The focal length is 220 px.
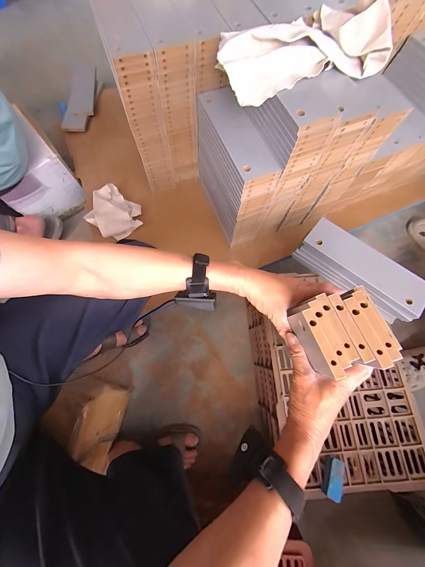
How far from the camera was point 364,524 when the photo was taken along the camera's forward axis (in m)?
0.618

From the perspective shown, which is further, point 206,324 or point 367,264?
point 206,324

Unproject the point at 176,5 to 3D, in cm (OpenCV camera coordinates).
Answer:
(-9.0, -67.6, 51.5)

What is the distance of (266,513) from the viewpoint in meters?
0.244

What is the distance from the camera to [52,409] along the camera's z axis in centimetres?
46.4

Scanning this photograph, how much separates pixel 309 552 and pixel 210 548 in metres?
0.349

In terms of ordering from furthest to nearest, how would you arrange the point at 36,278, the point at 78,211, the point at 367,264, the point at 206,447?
the point at 78,211 > the point at 206,447 > the point at 367,264 > the point at 36,278

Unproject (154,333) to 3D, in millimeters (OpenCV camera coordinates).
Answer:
(-199, 166, 760)

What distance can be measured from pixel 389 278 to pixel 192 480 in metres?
0.721

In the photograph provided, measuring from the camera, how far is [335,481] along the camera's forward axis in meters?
0.429

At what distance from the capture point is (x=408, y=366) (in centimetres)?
67.8

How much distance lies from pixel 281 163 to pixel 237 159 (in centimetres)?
15.9

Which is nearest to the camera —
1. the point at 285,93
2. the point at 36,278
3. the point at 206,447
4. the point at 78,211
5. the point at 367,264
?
the point at 36,278

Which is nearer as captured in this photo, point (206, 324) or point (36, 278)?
point (36, 278)

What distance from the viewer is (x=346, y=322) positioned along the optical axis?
0.884 ft

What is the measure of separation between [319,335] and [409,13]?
783 mm

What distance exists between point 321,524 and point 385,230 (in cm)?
95.1

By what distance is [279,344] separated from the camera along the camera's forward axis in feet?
1.730

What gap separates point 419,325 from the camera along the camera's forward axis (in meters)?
0.751

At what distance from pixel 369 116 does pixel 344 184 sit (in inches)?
7.93

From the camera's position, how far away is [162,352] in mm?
755

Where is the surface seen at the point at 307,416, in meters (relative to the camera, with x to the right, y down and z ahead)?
(0.121, 0.169, 0.296)

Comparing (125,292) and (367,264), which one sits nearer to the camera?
(125,292)
